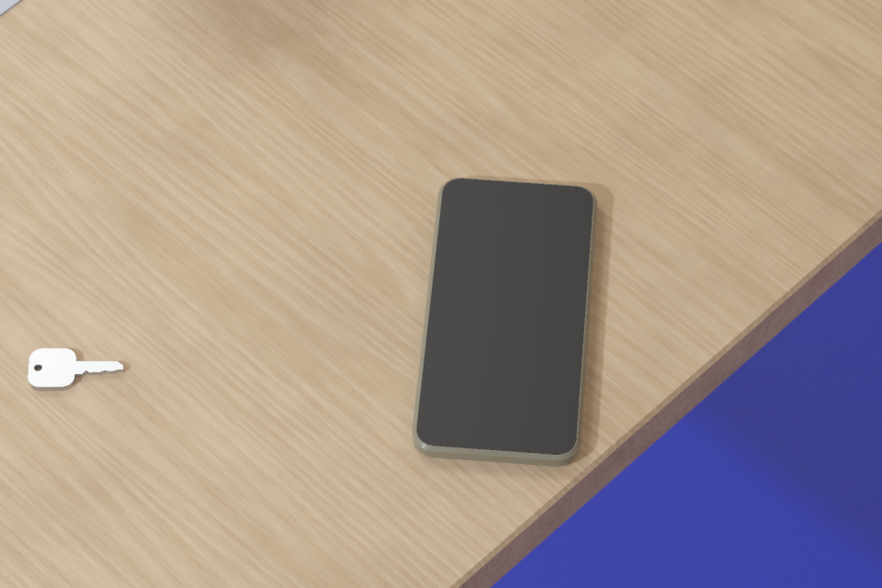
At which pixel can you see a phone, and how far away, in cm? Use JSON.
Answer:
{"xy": [506, 322], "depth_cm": 135.4}

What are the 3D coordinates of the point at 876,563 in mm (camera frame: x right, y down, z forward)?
(316, 196, 2152)

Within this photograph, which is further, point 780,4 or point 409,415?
point 780,4

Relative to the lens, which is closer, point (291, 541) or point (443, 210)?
point (291, 541)

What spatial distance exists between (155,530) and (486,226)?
0.715 feet

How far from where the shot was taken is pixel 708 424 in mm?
2224

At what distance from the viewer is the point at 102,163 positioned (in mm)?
1420

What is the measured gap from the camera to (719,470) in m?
2.199

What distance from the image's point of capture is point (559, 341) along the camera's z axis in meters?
1.348

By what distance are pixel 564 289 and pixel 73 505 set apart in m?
0.246

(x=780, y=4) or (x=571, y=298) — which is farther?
(x=780, y=4)

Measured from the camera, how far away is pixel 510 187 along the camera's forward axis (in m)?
1.401

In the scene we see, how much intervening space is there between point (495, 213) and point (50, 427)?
23.1 centimetres

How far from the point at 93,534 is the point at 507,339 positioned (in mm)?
208

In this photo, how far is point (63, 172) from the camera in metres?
1.417

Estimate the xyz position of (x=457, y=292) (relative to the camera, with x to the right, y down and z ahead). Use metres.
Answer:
(0.007, -0.001, 1.365)

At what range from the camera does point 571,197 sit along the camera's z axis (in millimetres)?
1397

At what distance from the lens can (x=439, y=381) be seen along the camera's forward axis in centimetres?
133.5
